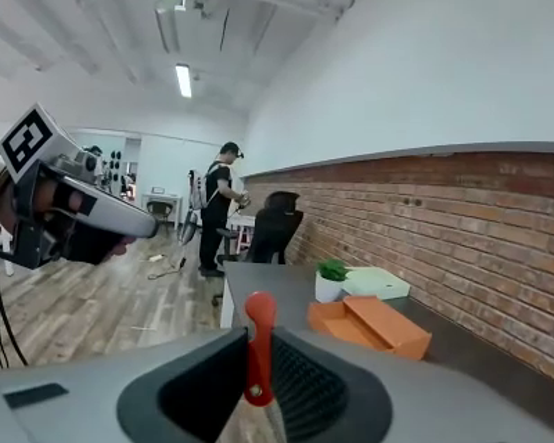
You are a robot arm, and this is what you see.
Prompt: closest to cam between pixel (121, 341) and pixel (132, 363)? Answer in JSON.
Response: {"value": "pixel (132, 363)"}

Prompt: Given pixel (319, 54) and pixel (190, 79), return the one closer to the camera. Answer in JSON.
Response: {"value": "pixel (319, 54)"}

Prompt: In this picture, how far from the camera is pixel (93, 101)? I need it in metres. Roughly is fine. Answer in JSON.
Response: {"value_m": 3.4}

Prompt: What is the distance between the camera and pixel (197, 323)? I need it in metres. Roughly is fine. Answer in JSON.
Response: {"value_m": 1.5}

Prompt: How far into the scene is pixel (291, 206), counting from the camera? I need it in metres. Roughly is fine. Answer in JSON.
Response: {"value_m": 1.7}

